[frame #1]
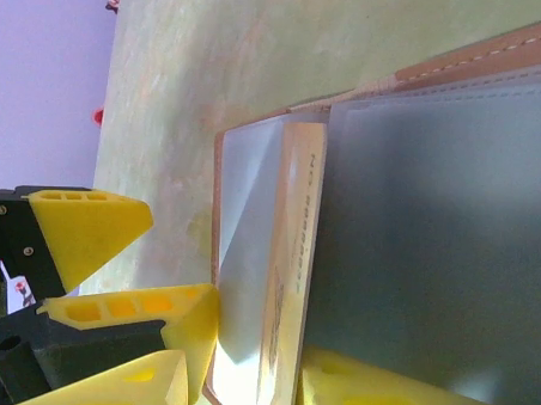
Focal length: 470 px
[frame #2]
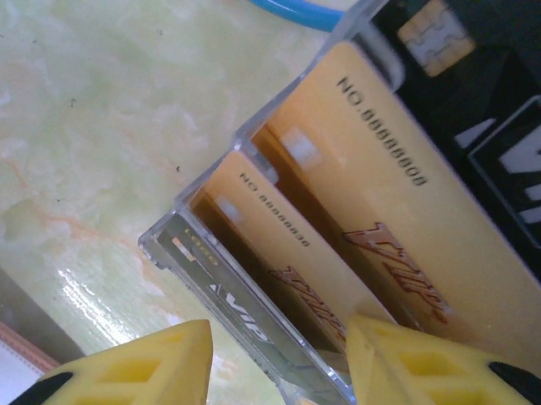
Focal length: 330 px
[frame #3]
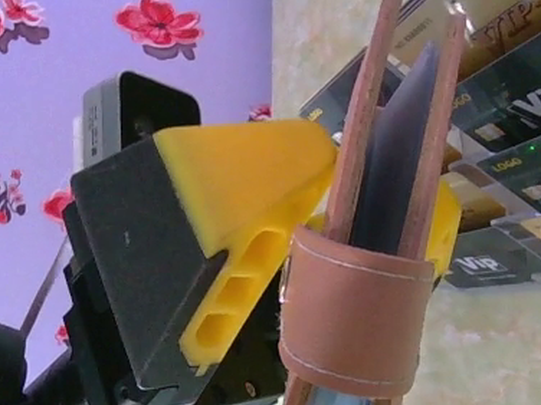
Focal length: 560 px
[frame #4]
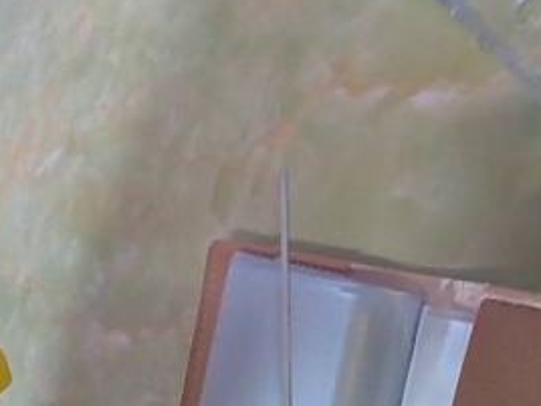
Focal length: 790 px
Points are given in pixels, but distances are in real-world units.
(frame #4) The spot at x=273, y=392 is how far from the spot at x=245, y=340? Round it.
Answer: 2cm
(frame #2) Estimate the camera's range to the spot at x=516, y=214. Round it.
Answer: 6cm
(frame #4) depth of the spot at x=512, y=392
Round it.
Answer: 14cm
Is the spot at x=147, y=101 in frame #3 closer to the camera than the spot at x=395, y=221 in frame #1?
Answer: no
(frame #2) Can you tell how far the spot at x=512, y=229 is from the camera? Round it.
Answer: 6cm
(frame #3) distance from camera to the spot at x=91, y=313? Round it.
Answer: 18cm
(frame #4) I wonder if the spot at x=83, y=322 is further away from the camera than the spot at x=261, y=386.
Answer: yes
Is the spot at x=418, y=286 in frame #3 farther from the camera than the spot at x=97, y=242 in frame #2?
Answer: no
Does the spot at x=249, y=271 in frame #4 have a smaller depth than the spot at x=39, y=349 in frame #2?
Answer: no
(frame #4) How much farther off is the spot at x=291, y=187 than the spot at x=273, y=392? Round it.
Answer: 3cm
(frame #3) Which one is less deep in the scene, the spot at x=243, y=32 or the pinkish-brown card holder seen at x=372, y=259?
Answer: the pinkish-brown card holder seen at x=372, y=259
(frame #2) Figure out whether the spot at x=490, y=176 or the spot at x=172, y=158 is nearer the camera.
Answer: the spot at x=490, y=176
